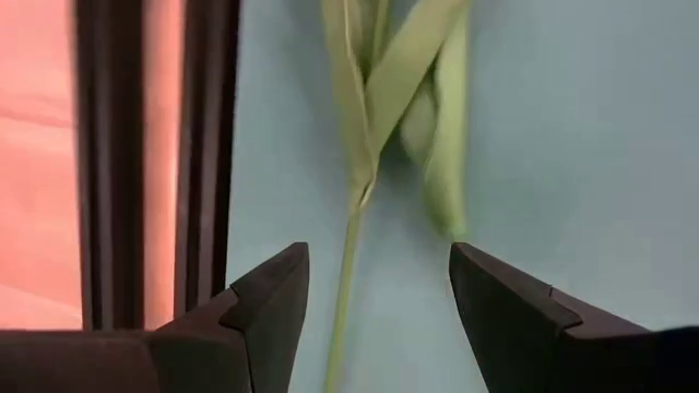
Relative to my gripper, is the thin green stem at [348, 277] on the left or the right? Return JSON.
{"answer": "left"}
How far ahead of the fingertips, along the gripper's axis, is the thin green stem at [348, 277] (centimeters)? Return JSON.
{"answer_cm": 3.7}
